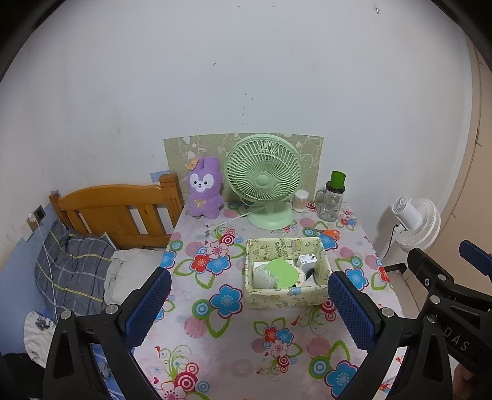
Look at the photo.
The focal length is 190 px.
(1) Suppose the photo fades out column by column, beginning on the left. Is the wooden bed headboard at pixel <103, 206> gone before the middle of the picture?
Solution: Yes.
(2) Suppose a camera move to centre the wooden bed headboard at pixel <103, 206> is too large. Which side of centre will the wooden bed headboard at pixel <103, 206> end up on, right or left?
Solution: Right.
